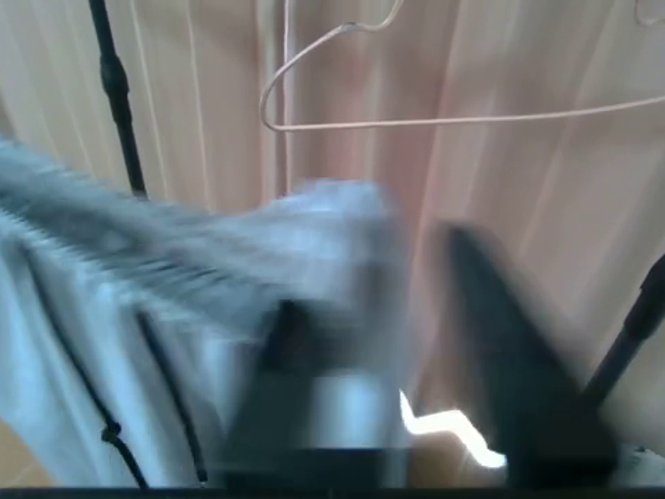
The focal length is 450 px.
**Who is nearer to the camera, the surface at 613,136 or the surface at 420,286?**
The surface at 613,136, I think.

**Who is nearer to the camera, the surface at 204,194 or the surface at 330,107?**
The surface at 330,107, I think.

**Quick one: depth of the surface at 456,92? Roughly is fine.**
The surface at 456,92 sits about 696 mm away.

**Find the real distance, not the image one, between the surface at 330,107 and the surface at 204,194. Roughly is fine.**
About 371 mm apart.

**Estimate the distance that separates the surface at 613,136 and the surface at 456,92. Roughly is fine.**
About 240 mm.

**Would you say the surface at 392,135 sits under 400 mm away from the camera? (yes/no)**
no

